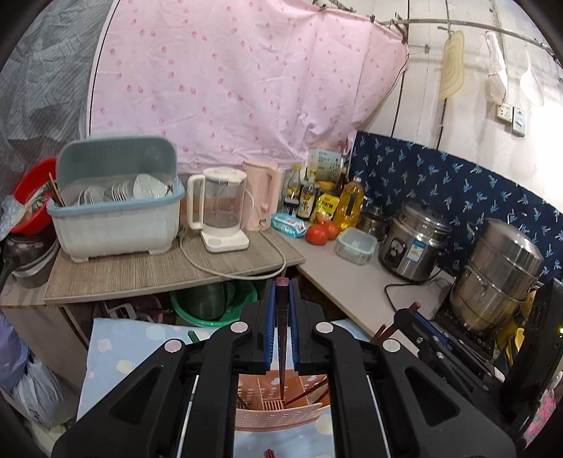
Operator: If I'm looking through this camera, how far away is the point at (134, 81)?
Robot: About 45.4 centimeters.
Operator: Which one is closer to the lens, the point at (426, 280) or the point at (309, 80), in this image?
Robot: Pretty sure it's the point at (426, 280).
Operator: What is the depth value of the point at (404, 282)?
Robot: Estimated at 71.9 centimeters.
Operator: The point at (309, 80) is how far from the point at (404, 282)?
Robot: About 96.9 centimeters.
Operator: From where the camera stands, is the point at (380, 122) or the point at (304, 68) closer?
Robot: Should be the point at (304, 68).
